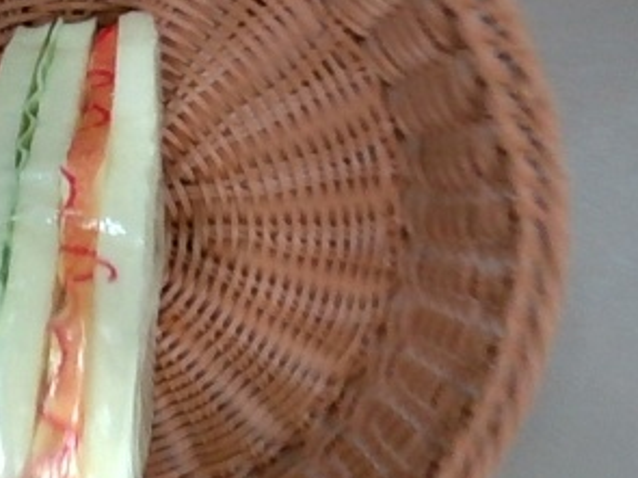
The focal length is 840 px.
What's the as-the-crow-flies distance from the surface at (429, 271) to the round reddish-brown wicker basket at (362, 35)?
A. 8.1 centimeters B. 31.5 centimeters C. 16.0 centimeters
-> A.
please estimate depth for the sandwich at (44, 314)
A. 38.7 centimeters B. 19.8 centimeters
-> B.
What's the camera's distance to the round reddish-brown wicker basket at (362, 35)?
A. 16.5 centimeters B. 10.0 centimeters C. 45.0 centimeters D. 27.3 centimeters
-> D.
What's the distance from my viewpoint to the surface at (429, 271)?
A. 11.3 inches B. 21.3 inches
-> A.
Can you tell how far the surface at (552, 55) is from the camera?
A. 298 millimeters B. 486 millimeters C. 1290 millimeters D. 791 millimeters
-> A.
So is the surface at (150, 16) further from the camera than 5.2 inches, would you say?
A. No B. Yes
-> B.
